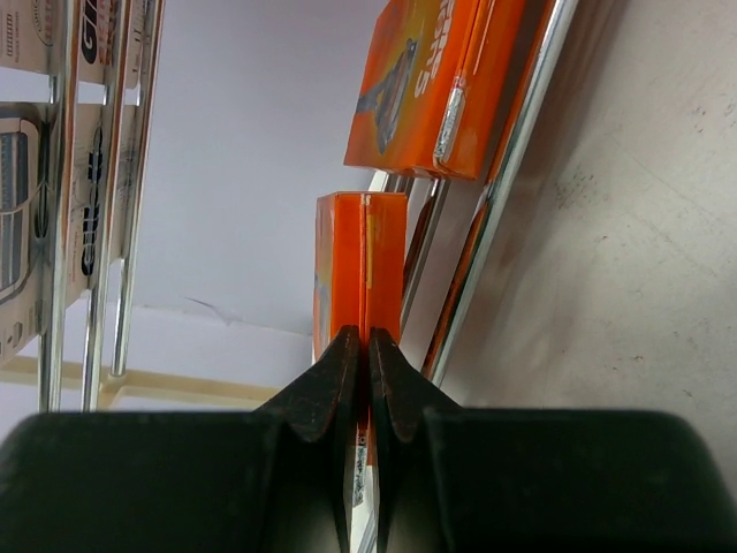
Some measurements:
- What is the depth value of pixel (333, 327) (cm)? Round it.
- It's roughly 15 centimetres from the lens.
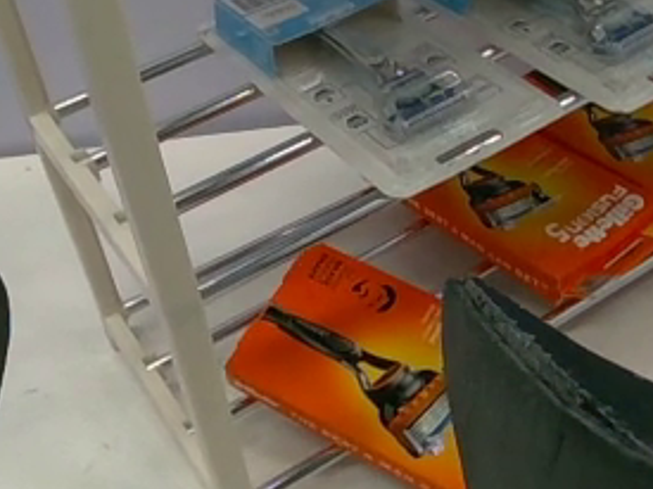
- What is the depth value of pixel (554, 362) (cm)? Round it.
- It's roughly 11 centimetres from the lens.
